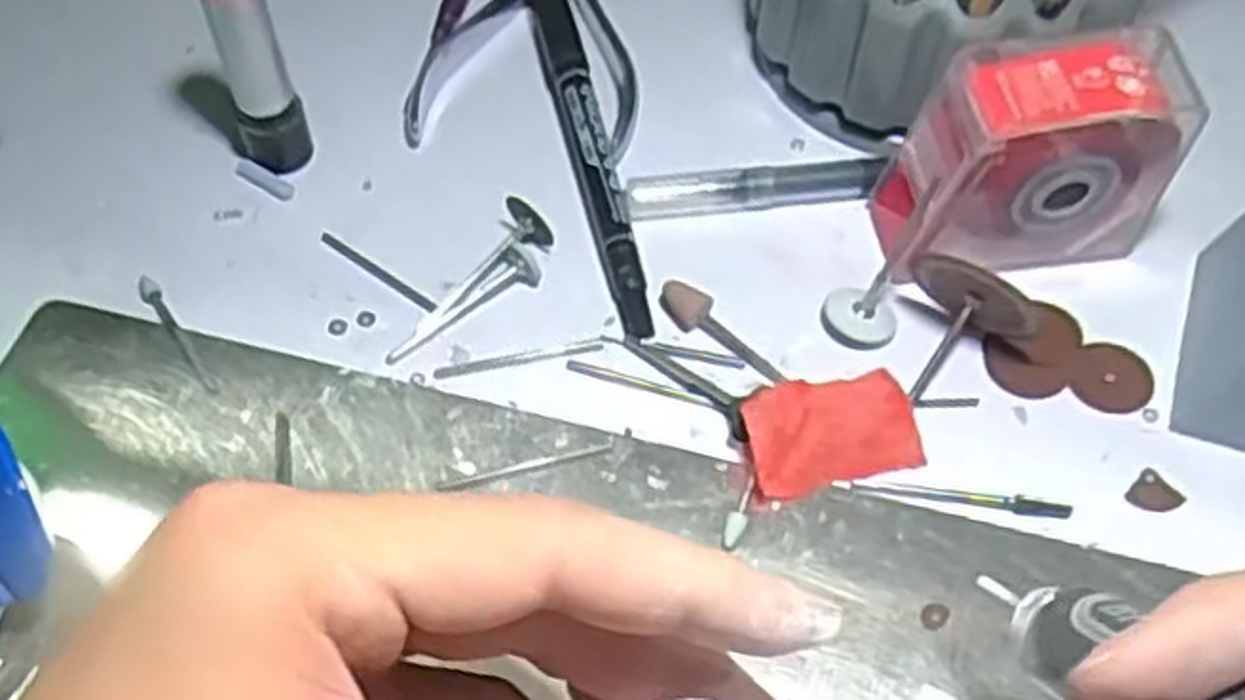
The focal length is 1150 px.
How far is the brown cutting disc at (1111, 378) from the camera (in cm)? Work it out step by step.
Edge pixels: (1068, 379), (1154, 379)
Physical size ≈ 2.2 cm
Size in pixels = 1154 - 1068 = 86 px
Distance from the camera = focal length * physical size / size in pixels = 1150 * 2.2 / 86 = 29.4 cm
